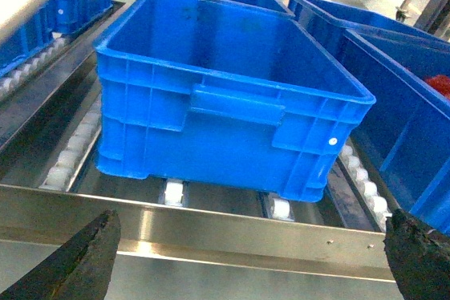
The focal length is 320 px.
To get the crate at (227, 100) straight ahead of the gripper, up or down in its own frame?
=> Down.
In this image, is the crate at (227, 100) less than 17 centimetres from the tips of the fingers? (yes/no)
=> No.
